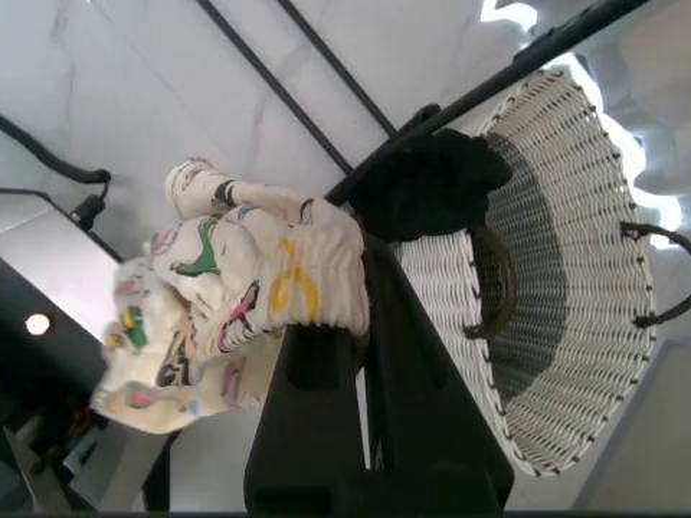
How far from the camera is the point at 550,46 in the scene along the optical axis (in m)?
0.57

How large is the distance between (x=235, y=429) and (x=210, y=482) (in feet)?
0.35

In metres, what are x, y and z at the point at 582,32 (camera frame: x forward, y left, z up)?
(0.530, -0.259, 0.250)

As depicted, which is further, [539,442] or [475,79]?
[475,79]

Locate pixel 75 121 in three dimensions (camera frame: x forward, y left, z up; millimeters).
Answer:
(808, 493, 251)

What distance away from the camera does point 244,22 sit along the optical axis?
3.113 feet

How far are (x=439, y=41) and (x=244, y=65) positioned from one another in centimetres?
47.6

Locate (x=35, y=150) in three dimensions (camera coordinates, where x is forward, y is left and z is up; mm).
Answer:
(766, 542, 190)

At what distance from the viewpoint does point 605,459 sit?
1207 mm

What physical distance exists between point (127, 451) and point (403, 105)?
87.9 cm

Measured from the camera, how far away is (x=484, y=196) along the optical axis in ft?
1.79

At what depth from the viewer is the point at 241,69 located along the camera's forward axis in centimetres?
93.8

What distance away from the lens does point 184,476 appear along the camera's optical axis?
0.84 metres

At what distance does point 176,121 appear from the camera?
881mm

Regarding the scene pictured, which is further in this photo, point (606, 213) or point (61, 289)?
point (606, 213)

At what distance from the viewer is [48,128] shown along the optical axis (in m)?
0.79

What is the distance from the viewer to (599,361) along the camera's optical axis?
0.70 metres

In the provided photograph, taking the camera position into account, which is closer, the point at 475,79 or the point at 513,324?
the point at 513,324

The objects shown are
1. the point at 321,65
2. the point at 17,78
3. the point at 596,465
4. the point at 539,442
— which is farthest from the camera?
the point at 596,465

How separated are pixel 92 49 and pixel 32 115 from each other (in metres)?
0.17

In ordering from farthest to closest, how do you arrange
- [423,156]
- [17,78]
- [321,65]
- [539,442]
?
[321,65]
[17,78]
[539,442]
[423,156]

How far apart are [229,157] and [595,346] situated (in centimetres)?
71.6

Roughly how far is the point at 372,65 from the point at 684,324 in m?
1.10
